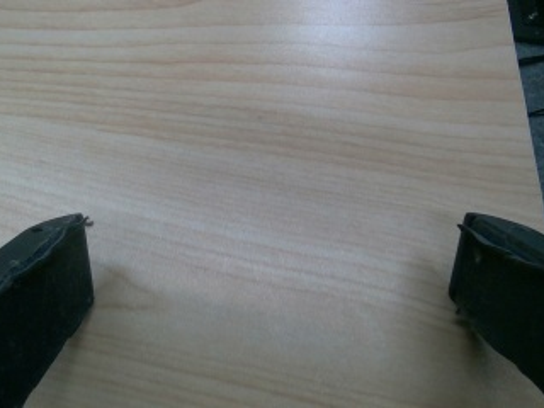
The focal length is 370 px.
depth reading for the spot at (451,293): 0.098 meters
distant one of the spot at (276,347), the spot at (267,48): The spot at (267,48)
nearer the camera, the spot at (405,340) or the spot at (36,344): The spot at (36,344)
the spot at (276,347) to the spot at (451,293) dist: 0.047 meters
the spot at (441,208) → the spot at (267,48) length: 0.081 meters
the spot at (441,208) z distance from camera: 0.112 meters
